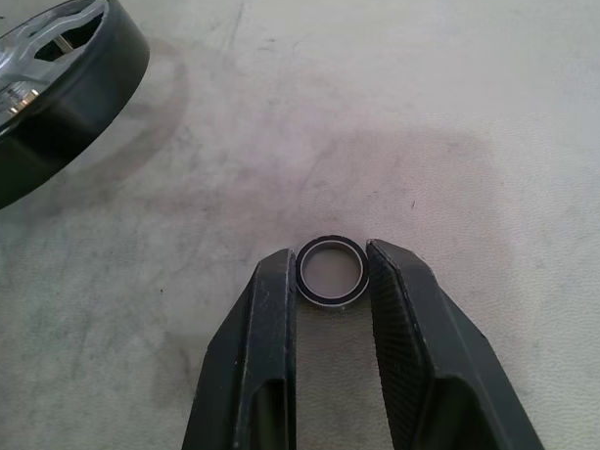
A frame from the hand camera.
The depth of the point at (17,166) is 9 centimeters.
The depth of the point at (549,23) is 14 centimeters.
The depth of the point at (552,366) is 9 centimeters.
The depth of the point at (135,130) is 13 centimeters.
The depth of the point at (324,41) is 15 centimeters.
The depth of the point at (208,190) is 12 centimeters.
